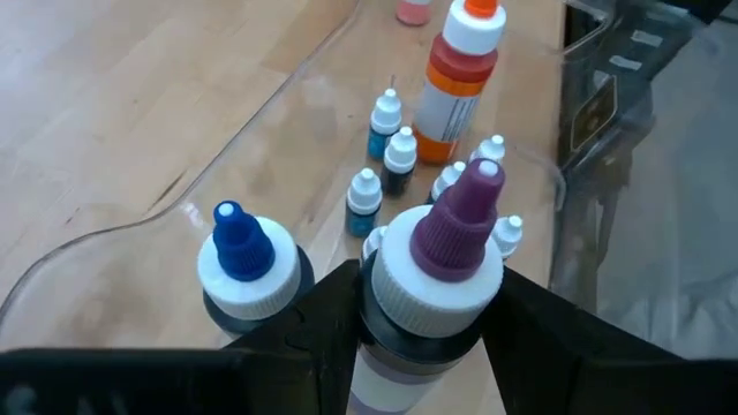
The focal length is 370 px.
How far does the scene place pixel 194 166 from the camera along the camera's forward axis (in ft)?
0.735

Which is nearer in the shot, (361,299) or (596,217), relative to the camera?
(361,299)

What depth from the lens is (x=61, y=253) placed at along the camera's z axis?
188mm

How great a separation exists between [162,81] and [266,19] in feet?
0.337

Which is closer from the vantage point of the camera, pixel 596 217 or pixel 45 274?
pixel 45 274

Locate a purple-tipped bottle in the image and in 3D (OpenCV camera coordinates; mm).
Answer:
(444, 249), at (14, 8, 75)

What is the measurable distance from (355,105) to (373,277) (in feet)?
0.662

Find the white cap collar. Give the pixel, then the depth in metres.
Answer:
(397, 287), 0.078 metres

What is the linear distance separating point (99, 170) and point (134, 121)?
0.040m

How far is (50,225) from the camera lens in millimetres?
195

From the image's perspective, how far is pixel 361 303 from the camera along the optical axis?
9.0cm

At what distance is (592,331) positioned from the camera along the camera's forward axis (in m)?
0.064

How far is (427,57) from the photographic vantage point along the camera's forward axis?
305 mm

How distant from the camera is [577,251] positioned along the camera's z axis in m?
0.225

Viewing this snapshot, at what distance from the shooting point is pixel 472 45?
17.2 centimetres

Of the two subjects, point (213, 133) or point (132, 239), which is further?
point (213, 133)

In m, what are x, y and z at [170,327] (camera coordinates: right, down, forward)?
(-0.096, 0.055, 0.176)

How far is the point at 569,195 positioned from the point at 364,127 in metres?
0.144

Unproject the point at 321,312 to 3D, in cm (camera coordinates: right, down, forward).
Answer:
(-1.0, 1.9, 7.1)
